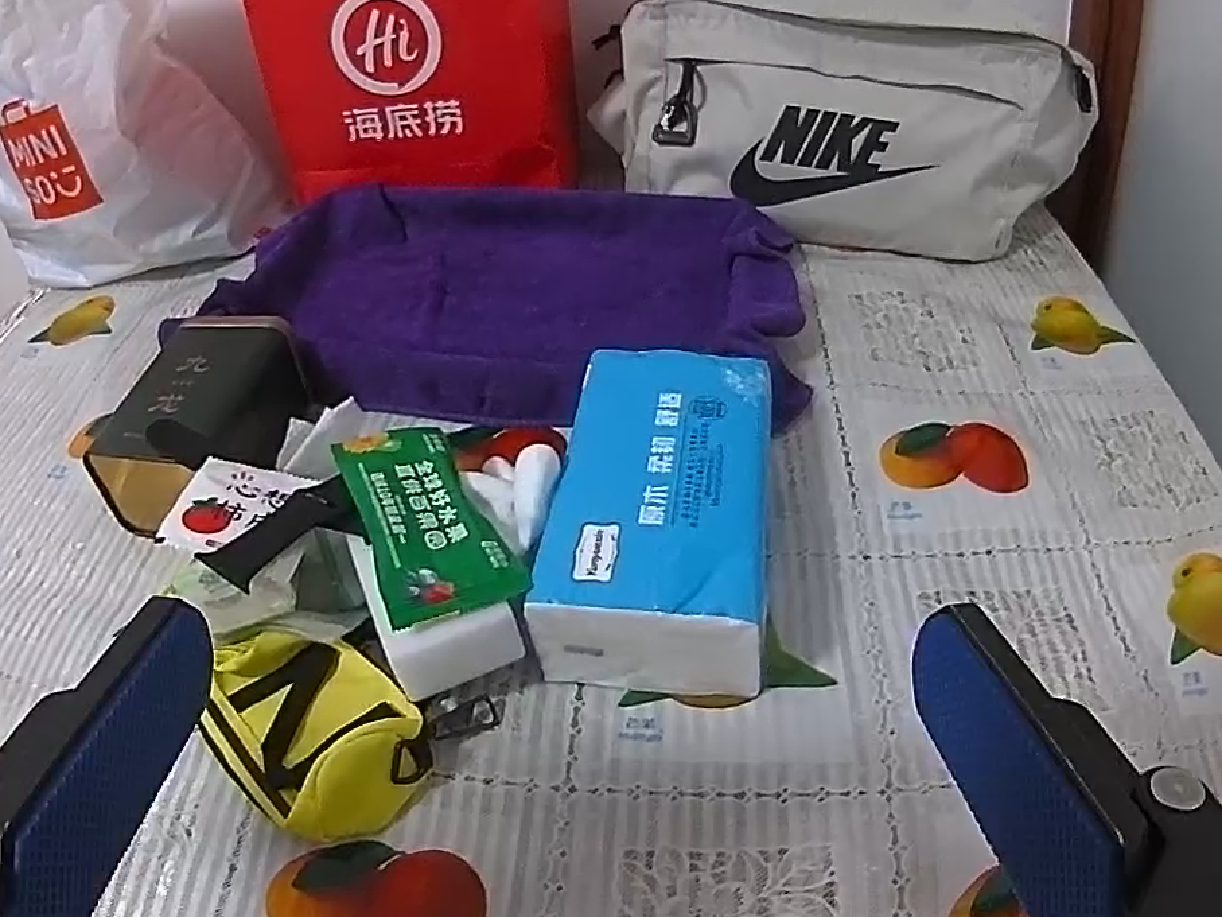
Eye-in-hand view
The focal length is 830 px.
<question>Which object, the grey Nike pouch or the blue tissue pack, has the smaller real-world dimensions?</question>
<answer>the blue tissue pack</answer>
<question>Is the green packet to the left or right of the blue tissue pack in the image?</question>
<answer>left</answer>
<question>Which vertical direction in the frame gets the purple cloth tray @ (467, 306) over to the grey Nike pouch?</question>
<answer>up</answer>
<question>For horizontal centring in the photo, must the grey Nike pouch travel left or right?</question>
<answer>left</answer>
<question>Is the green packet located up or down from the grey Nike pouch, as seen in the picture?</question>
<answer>down</answer>
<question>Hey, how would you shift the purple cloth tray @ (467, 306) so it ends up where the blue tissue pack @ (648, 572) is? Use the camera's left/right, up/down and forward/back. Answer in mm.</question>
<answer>94 mm to the right, then 115 mm down, then 251 mm back</answer>
